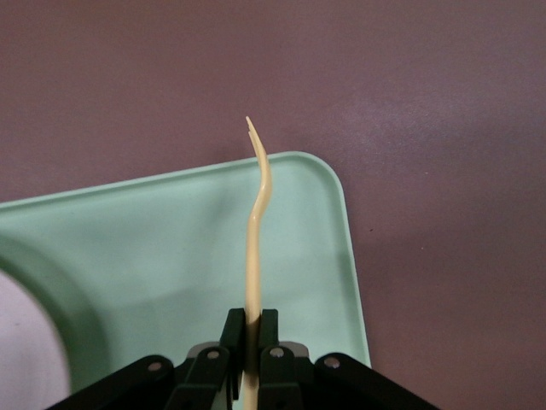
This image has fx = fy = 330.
distant one of the pale yellow fork at x=254, y=247, the point at x=29, y=185: The point at x=29, y=185
depth of the point at x=5, y=173: 22.2 centimeters
Euclidean the pale yellow fork at x=254, y=247–the point at x=321, y=307: 10.3 centimeters
line length the point at x=29, y=185 to the point at x=273, y=164: 16.8 centimeters
